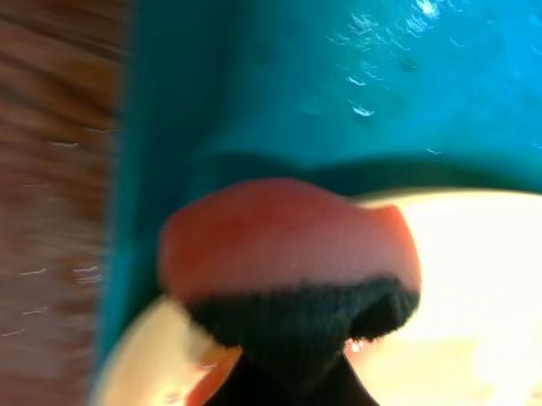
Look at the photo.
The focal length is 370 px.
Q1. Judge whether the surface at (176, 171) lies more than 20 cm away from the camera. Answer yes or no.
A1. No

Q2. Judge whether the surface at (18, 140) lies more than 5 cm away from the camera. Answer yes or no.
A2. Yes

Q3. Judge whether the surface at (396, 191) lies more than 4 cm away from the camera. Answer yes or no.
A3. Yes

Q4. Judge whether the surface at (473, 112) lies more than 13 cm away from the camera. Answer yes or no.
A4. No

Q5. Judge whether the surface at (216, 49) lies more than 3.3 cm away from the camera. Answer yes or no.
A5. Yes

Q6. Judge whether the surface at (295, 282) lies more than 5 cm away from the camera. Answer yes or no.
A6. Yes

